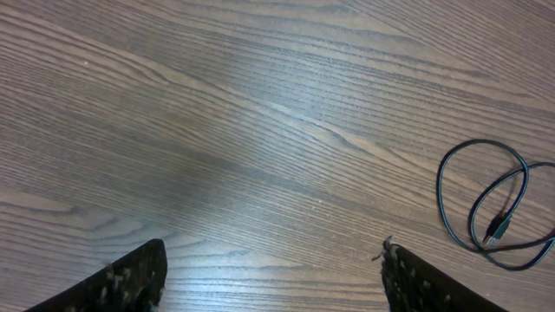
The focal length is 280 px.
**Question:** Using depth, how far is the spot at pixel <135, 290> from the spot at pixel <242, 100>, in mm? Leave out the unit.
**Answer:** 232

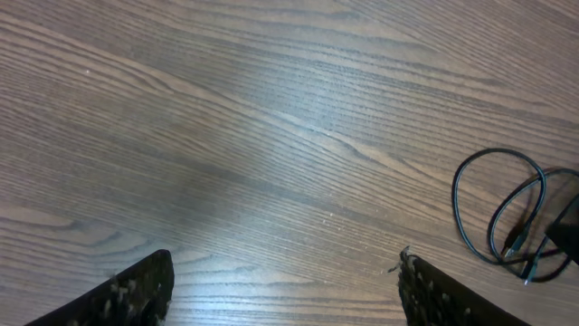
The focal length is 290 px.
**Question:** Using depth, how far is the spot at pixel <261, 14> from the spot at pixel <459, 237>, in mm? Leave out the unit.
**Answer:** 338

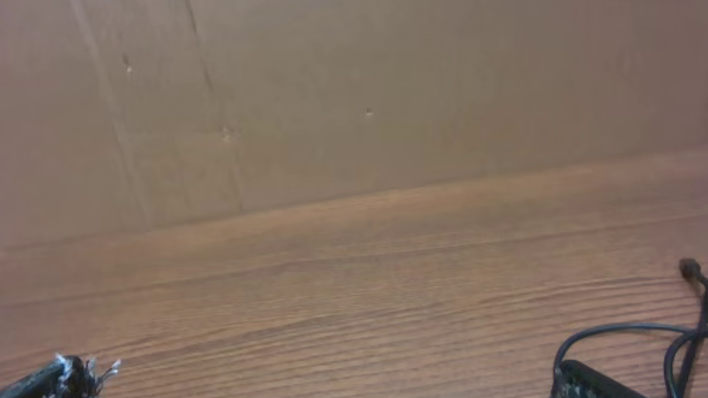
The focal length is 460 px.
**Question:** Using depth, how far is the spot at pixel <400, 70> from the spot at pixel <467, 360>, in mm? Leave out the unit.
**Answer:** 368

